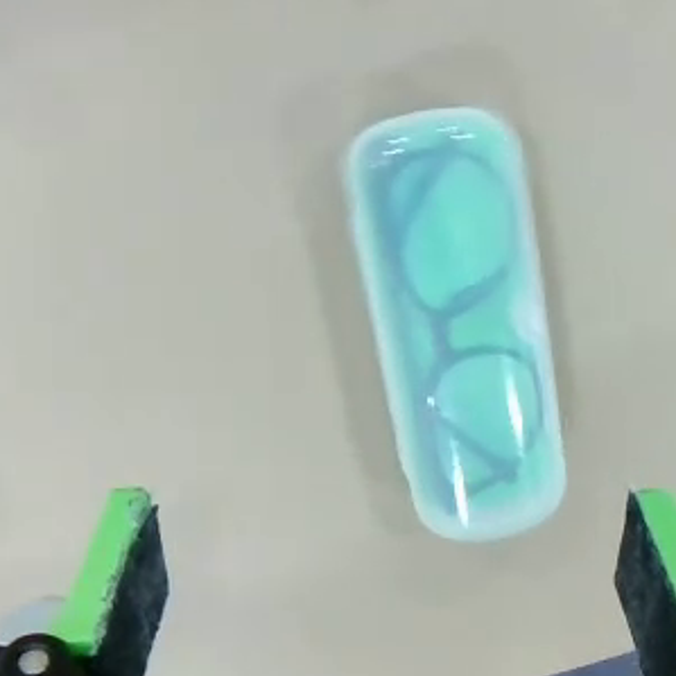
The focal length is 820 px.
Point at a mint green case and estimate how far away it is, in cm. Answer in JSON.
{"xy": [437, 188], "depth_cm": 27.7}
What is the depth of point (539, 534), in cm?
34.1
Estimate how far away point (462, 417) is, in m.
0.293
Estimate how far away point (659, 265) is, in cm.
31.7
